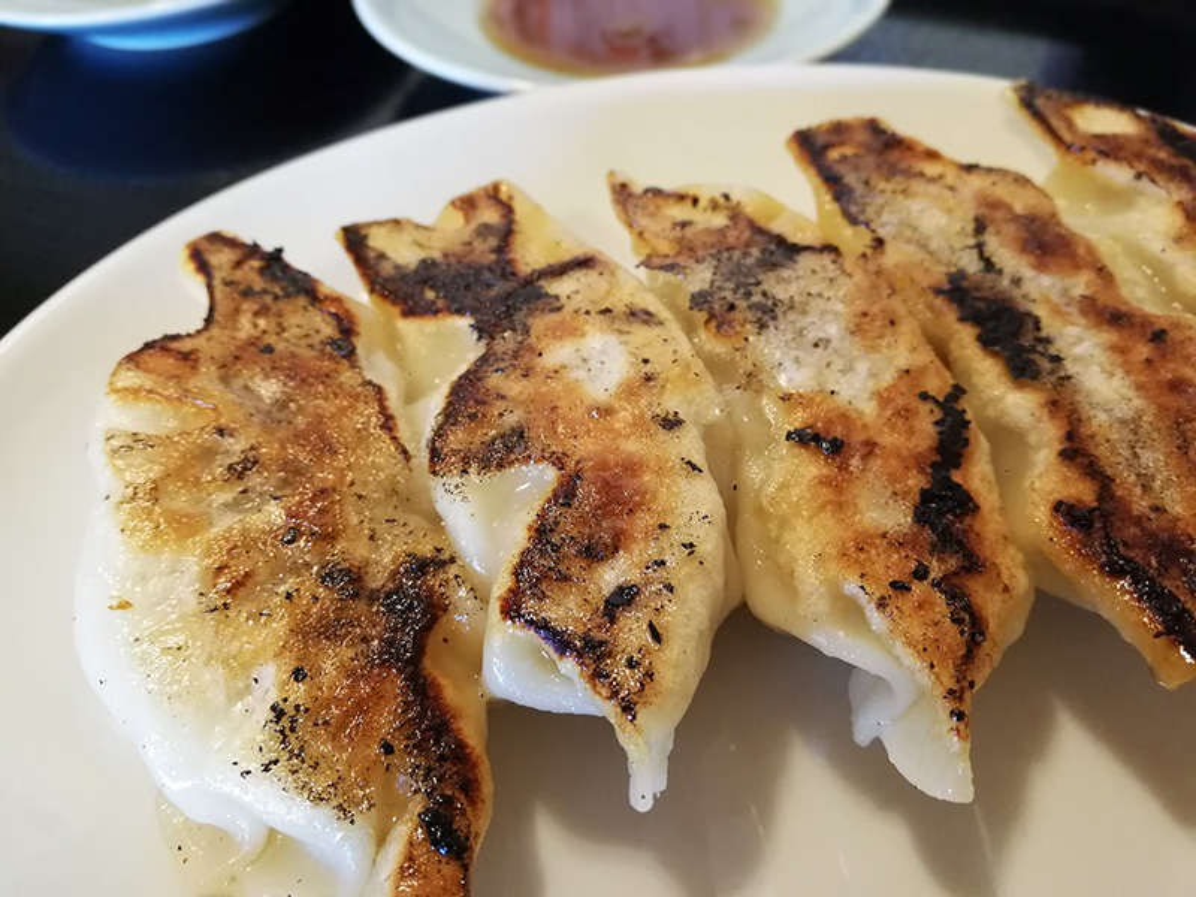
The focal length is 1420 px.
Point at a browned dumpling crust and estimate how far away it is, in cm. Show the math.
Location: (594, 452)
Edge pixels: (473, 192), (661, 788)
Apparent size = √((661 − 473)² + (788 − 192)²) = 625 px
Real size ≈ 8.0 cm
Distance from the camera = focal length × real size ÷ apparent size = 1420 × 8.0 ÷ 625 = 18.2 cm
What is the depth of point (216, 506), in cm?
18.0
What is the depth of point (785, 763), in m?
0.184
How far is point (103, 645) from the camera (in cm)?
17.1
